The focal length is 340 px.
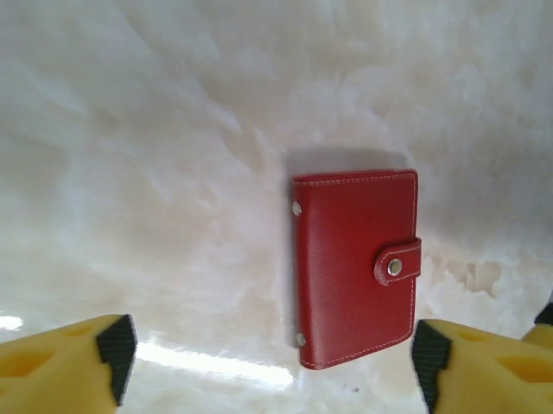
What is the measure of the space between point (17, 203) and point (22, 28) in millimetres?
68

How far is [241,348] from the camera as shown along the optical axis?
185 mm

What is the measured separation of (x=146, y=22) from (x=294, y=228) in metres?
0.12

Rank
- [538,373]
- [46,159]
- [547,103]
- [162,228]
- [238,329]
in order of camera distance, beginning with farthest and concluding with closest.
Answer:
[547,103] → [238,329] → [162,228] → [46,159] → [538,373]

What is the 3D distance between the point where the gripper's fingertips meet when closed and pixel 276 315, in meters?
0.10

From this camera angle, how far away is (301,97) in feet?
0.58

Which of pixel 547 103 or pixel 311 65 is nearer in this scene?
pixel 311 65

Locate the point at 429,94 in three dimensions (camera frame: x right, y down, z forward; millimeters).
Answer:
(99, -72, 209)

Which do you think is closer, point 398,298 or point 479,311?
point 398,298

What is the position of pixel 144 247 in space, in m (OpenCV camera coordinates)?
(-0.059, 0.018, 0.159)

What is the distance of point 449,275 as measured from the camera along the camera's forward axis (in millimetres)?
238

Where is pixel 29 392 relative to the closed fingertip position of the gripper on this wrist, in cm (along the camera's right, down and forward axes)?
(-4.1, -0.4, -3.7)

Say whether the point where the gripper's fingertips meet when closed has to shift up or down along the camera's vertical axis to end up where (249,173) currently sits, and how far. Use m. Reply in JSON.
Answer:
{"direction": "up", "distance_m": 0.053}

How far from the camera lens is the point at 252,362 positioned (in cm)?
18.9

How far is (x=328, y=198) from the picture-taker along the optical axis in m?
0.17

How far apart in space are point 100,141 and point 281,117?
0.283 ft

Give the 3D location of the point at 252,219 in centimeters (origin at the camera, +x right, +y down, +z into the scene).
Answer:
(-0.9, 0.5, 17.7)

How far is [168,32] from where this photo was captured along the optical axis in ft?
0.49

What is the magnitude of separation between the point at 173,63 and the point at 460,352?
0.498ft

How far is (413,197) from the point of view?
0.19m

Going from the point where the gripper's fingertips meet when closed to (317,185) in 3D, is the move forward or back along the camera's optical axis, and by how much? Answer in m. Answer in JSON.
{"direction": "forward", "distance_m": 0.075}

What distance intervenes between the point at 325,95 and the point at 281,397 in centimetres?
17.5

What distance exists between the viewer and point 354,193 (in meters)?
0.18

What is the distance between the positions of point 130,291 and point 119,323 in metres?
0.08

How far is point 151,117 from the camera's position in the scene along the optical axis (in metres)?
0.15

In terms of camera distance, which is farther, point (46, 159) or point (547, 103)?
point (547, 103)

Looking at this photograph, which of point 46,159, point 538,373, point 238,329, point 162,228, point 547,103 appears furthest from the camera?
point 547,103
